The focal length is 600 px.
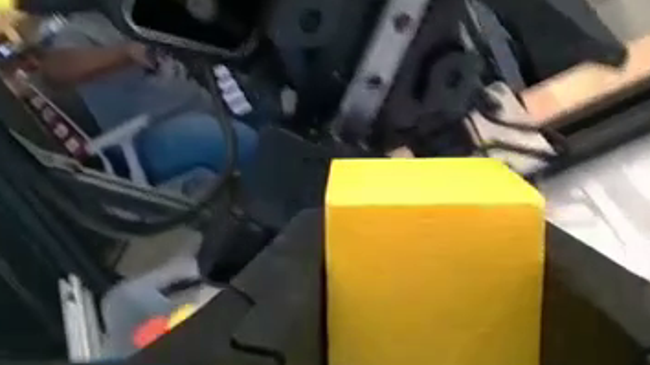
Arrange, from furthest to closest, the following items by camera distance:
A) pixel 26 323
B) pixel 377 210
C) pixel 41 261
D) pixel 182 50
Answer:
pixel 26 323, pixel 41 261, pixel 182 50, pixel 377 210

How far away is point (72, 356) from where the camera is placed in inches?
22.04

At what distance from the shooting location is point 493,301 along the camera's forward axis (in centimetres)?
8.0

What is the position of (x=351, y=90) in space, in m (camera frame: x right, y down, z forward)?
(0.008, -0.028, 0.181)

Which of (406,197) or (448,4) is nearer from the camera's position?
(406,197)

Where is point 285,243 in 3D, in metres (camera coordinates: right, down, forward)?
(-0.005, 0.009, 0.087)

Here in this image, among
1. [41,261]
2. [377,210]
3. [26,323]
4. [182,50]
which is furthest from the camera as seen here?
[26,323]

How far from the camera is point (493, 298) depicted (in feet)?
0.263

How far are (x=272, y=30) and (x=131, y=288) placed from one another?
1.511 feet

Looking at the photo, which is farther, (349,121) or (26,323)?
(26,323)

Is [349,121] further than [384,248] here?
Yes

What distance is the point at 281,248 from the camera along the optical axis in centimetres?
8.4

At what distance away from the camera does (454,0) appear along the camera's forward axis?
0.569 feet

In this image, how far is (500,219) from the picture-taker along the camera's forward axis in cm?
7.8

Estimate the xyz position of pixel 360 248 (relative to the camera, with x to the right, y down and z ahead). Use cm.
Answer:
(0.5, 0.9, 8.0)

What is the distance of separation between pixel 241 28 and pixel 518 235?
4.73 inches

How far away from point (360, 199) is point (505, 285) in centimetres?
2.3

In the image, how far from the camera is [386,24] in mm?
172

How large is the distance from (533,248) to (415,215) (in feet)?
0.059

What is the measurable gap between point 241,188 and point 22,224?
451 millimetres

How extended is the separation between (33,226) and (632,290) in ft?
1.876

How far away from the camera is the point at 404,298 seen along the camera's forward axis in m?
0.080

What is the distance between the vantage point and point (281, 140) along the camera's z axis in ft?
0.548
